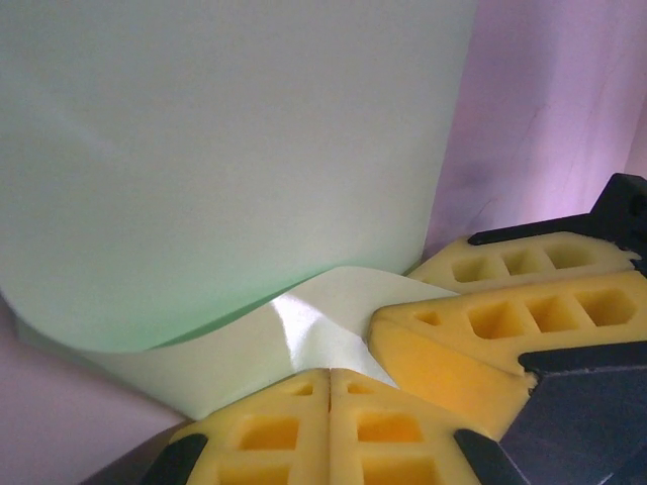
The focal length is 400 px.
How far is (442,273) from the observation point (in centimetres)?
10.6

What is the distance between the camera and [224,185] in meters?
0.06

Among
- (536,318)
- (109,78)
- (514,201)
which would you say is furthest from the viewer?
(514,201)

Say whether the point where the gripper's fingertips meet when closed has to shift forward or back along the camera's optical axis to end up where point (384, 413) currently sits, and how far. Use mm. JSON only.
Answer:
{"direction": "back", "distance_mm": 23}

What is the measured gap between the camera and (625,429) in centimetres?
8.2

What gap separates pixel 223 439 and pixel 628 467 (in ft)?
0.32

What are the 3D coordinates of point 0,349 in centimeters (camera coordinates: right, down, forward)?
(-3.8, 1.2, 4.6)

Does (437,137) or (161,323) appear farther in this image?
(437,137)

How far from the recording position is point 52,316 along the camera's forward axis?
0.160 ft

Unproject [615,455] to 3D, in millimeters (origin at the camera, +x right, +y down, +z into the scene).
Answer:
(64, 47, 87)

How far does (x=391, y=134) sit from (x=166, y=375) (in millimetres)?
69

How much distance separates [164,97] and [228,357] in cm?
4.3

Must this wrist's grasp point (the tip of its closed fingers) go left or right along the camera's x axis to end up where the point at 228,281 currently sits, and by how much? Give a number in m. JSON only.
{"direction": "left", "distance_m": 0.018}

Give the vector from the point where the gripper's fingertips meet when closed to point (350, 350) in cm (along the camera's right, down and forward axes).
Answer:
(0.5, -0.9, 0.3)

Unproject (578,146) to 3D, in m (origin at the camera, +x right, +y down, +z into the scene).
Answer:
(0.166, -0.062, 0.256)

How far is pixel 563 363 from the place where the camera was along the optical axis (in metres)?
0.08

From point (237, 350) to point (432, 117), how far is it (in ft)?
0.25

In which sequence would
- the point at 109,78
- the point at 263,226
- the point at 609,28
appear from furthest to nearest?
the point at 609,28, the point at 263,226, the point at 109,78

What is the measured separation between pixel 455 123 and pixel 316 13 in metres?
0.06

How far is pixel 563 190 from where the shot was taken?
25.3cm

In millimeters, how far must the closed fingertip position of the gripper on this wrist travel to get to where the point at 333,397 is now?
19

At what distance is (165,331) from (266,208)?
0.03 metres

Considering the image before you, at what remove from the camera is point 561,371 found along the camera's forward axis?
0.07 meters

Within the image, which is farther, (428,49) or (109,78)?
(428,49)

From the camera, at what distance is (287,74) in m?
0.07

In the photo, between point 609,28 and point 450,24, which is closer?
point 450,24

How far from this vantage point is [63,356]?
0.05m
